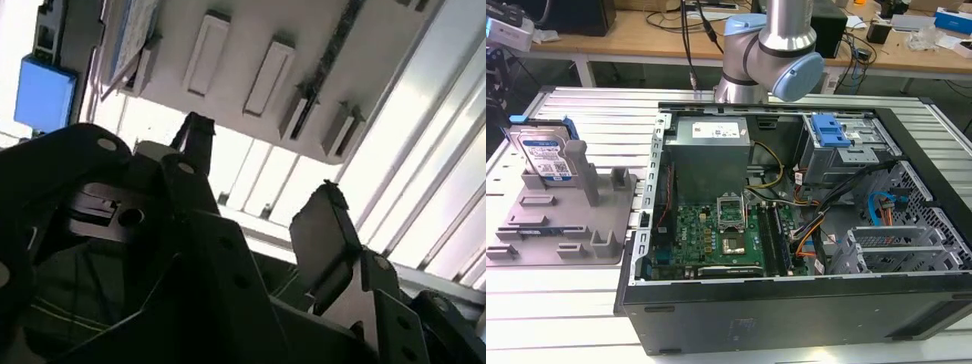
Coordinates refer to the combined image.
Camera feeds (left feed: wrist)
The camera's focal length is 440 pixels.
Prompt: The spot at (311, 360) is how far from the spot at (342, 76) (mm)? Just the number.
Response: 267

Prompt: How far away from the viewer does the spot at (331, 284) sit (mm)? Just the number.
Response: 125

Prompt: What's the z-distance of the spot at (311, 360) from the camera (mm)? Just the number.
Response: 81

